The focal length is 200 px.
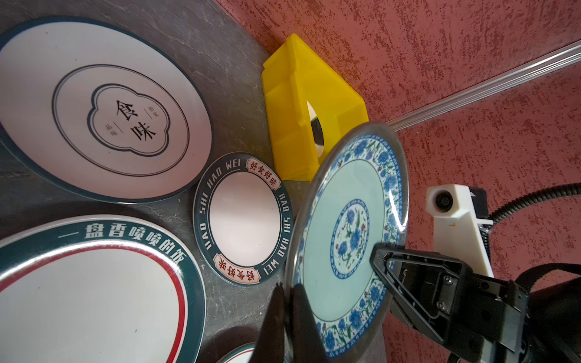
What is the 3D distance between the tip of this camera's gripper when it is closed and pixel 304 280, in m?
0.02

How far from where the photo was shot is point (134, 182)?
0.21 m

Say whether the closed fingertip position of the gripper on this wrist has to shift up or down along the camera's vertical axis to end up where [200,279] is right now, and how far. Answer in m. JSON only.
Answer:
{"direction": "down", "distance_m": 0.052}

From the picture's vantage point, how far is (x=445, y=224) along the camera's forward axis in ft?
0.70

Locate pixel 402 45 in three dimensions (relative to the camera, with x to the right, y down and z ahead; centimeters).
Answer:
(27.5, -30.5, 49.2)

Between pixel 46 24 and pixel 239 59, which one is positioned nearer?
pixel 46 24

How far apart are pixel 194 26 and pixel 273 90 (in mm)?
154

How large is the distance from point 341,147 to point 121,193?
0.21 metres

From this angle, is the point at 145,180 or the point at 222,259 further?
the point at 222,259

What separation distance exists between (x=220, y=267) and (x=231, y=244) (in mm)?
33

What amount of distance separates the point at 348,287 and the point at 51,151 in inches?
10.12

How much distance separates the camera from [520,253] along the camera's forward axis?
19.91 inches

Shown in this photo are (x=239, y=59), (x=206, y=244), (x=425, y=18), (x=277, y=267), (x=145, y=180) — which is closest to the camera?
(x=145, y=180)

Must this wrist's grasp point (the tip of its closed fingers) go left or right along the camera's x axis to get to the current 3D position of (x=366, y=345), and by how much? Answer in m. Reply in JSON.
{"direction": "right", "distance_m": 0.059}

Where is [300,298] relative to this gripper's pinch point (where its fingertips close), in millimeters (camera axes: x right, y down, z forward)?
(6, -6, -11)

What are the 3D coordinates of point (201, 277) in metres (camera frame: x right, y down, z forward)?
(-0.095, 0.100, 0.226)

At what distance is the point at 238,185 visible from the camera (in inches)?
12.21

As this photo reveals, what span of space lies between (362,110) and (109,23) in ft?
1.92

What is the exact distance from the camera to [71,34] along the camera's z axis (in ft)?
0.63

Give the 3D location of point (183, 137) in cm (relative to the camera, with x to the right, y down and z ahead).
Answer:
(-13.4, -5.2, 26.1)

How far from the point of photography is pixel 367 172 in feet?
0.47

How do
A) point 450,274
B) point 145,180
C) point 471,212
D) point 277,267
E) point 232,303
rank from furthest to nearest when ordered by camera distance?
point 277,267, point 232,303, point 145,180, point 471,212, point 450,274

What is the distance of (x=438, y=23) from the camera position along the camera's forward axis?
44.8cm

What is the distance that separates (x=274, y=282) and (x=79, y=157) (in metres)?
0.28

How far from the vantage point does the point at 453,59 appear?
534 mm

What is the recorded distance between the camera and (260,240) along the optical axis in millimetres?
318
